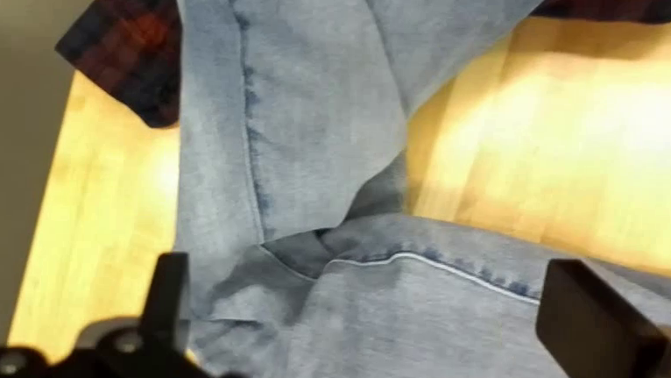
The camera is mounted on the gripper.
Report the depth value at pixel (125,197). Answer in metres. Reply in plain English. Pixel (125,197) is at a depth of 0.522 metres.
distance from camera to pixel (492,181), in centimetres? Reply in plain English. Pixel (492,181) lies at roughly 43.5 centimetres from the camera.
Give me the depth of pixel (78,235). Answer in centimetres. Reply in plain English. The z-distance from the camera to pixel (78,235) is 53.6 centimetres.
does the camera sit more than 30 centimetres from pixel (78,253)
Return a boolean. true
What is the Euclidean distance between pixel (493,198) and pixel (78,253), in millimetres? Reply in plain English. The distance from pixel (493,198) to pixel (78,253) is 343 millimetres.
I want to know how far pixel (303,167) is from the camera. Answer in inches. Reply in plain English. The estimated depth of pixel (303,167) from the camera is 15.1 inches.
